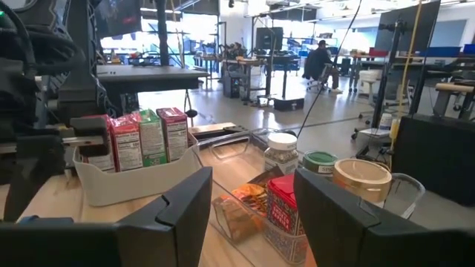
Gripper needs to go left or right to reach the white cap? right
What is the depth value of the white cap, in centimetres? 36.4
